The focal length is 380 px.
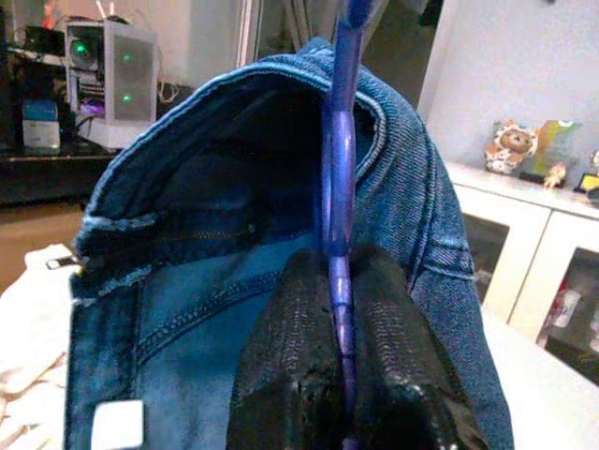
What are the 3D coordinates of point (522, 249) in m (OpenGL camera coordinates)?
(0.499, -0.064, -0.835)

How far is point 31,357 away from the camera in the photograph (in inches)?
13.50

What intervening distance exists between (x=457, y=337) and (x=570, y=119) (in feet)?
3.970

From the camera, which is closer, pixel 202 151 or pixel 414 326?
pixel 414 326

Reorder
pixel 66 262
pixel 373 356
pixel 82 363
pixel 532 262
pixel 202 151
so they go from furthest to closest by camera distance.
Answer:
pixel 532 262 > pixel 66 262 > pixel 82 363 > pixel 202 151 > pixel 373 356

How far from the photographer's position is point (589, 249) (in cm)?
76.9

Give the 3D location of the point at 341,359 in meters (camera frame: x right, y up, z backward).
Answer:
(0.008, -0.025, -0.068)

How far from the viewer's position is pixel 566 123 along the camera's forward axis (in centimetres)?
99.0

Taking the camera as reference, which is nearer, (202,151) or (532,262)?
(202,151)

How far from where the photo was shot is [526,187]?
91.9cm

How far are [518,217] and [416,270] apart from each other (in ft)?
2.810

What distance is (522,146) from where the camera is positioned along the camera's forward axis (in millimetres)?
1070

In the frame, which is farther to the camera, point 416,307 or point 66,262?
point 66,262

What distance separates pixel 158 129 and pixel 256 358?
0.254 feet

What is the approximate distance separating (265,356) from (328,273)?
0.025 m

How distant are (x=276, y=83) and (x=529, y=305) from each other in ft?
3.083

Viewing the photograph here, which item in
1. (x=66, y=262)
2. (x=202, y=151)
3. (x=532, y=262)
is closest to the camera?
(x=202, y=151)

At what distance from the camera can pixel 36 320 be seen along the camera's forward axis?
0.430 meters

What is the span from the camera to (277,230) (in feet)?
0.536

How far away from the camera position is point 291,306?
6.8 centimetres

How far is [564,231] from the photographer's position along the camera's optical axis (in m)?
0.787

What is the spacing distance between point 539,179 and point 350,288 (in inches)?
44.74

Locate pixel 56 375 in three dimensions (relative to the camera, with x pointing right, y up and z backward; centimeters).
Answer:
(-21.6, -13.8, -33.6)
